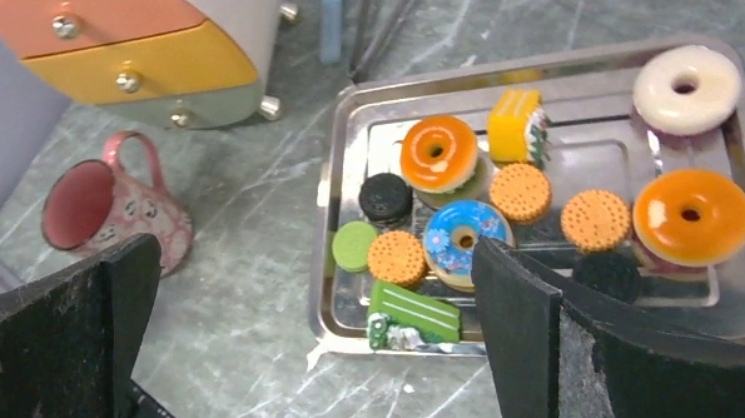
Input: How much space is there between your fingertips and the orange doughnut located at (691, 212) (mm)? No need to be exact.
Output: 345
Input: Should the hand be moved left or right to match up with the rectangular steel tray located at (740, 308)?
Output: right
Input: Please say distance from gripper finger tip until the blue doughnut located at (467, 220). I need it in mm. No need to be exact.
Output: 301
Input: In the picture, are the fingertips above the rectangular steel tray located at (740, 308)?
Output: yes
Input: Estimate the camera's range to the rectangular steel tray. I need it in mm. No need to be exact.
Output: 362
